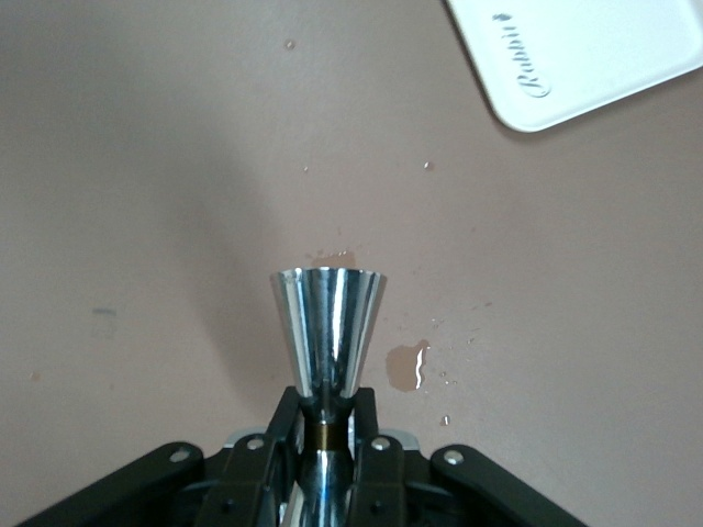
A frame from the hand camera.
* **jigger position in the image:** x=327, y=336
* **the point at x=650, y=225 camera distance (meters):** 0.385
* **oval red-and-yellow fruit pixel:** Oval red-and-yellow fruit not found.
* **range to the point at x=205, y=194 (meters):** 0.371
